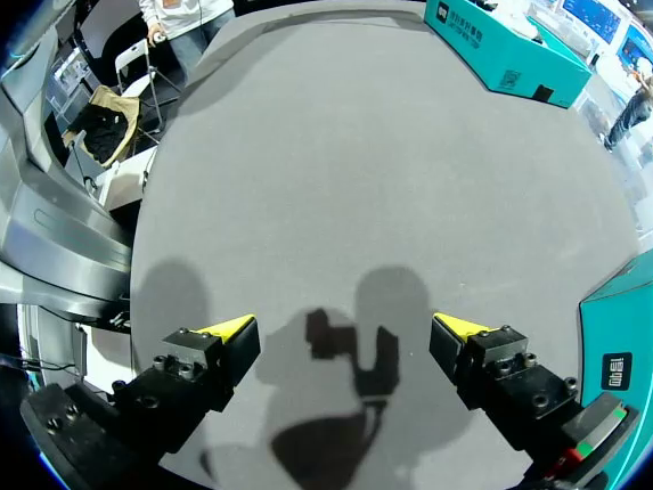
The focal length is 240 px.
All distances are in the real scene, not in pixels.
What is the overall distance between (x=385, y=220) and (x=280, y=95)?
26.8cm

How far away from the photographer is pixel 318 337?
0.727ft

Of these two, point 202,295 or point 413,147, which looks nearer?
point 202,295

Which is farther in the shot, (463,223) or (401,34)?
(401,34)

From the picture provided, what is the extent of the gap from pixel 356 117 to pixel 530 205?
27.3 cm

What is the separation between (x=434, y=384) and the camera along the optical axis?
19.4 centimetres

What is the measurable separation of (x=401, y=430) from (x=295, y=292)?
0.183 m

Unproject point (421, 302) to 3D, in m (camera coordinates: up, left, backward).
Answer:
(-0.058, -0.092, -0.221)

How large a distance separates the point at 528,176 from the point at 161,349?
0.548 m

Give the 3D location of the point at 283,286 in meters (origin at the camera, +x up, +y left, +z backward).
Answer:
(-0.042, 0.044, -0.240)

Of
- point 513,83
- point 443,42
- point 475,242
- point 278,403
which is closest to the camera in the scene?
point 278,403

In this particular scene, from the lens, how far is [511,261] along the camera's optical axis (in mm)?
220

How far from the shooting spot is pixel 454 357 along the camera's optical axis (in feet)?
0.248

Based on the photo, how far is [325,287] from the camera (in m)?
0.236

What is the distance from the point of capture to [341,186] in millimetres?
268

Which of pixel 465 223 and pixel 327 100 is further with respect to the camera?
pixel 327 100

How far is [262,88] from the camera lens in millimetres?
343

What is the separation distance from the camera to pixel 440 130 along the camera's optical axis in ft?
0.927

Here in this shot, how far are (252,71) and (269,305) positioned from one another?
0.431 metres

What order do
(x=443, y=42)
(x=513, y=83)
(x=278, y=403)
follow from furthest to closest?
(x=443, y=42), (x=513, y=83), (x=278, y=403)

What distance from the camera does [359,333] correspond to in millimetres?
219

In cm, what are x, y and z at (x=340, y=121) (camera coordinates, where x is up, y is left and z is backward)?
(16.9, -1.7, -30.0)

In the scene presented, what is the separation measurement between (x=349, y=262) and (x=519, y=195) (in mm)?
247
